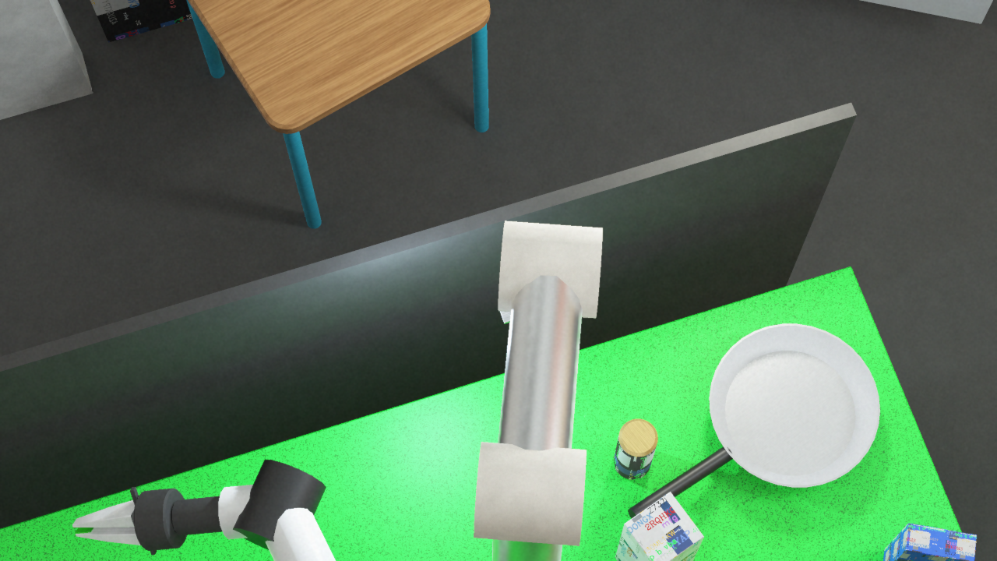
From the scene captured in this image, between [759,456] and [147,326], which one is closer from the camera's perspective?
[147,326]

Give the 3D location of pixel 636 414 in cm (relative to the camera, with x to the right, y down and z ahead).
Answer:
(19.8, 19.1, 262.4)

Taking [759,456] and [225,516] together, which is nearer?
[225,516]

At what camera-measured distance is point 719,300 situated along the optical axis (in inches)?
121.78

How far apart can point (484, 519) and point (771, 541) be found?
76.2 centimetres

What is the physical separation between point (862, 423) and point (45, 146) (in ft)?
5.822

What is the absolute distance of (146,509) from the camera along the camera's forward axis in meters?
2.353

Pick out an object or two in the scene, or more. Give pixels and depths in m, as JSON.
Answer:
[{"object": "can", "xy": [635, 449], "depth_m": 2.468}]

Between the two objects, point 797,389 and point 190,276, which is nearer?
point 797,389

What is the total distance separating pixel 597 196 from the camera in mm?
2480

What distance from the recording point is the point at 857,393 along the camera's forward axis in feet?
8.589

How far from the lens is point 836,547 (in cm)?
255.6

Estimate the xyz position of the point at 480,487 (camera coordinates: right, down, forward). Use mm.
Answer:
(-18, 215, 1912)

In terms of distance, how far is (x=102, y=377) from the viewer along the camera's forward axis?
2517 millimetres

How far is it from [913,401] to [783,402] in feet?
2.798

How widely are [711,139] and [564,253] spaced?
1578mm

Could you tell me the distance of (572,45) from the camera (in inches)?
143.97

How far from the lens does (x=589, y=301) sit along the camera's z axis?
6.789ft
